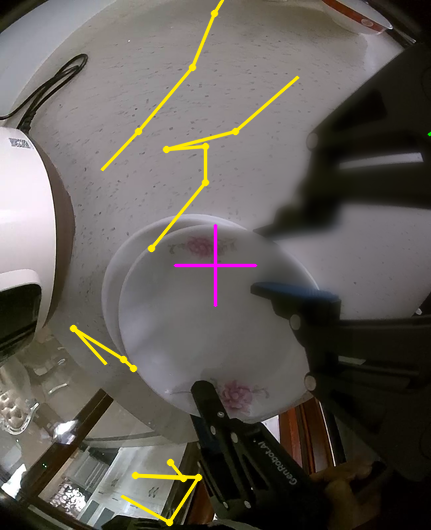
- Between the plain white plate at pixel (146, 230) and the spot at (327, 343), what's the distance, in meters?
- 0.126 metres
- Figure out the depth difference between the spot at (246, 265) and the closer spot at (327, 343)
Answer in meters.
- 0.065 metres
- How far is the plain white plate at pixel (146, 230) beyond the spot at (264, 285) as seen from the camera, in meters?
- 0.027 metres
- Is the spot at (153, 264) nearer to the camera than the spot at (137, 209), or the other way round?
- the spot at (153, 264)
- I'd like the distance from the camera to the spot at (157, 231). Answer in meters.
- 0.134 metres
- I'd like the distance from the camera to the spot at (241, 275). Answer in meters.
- 0.133 metres
